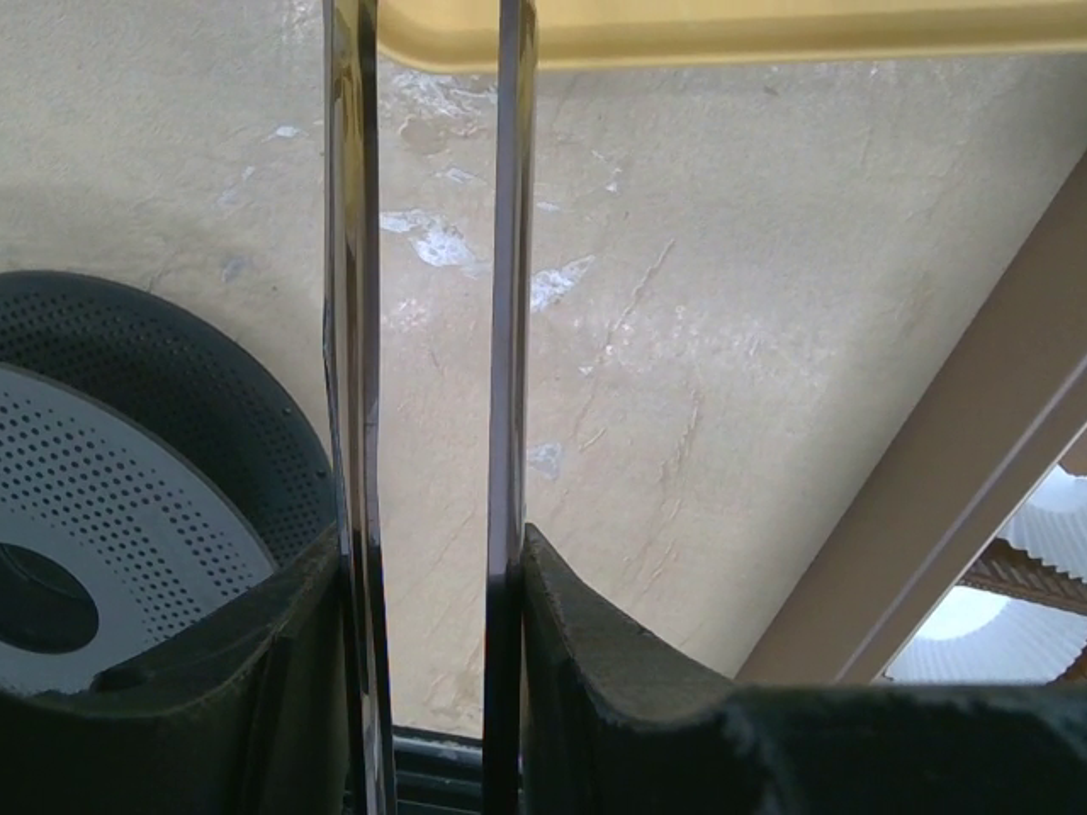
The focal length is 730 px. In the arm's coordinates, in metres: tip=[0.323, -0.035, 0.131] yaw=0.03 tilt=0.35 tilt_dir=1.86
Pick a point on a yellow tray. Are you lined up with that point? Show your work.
Yellow tray: pixel (437, 33)
Going straight down, the gripper lands at: (485, 312)
Gap right in the image ≈ -0.012 m
Gap up in the image ≈ 0.088 m
Image right, in the arm's axes = (cos(yaw), sin(yaw)) = (cos(0.03), sin(0.03)) = (1.000, 0.030)
Image up, in the arm's axes = (-sin(yaw), cos(yaw)) = (-0.030, 1.000)
Move = gap right × image right + gap up × image up = -0.012 × (1.000, 0.030) + 0.088 × (-0.030, 1.000) = (-0.015, 0.088) m
Target = tip + move = (0.323, -0.035) + (-0.015, 0.088) = (0.308, 0.053) m
Distance to move = √((-0.015)² + 0.088²) = 0.089 m
Lined up (within 0.02 m)? 0.089 ≥ 0.02, so no
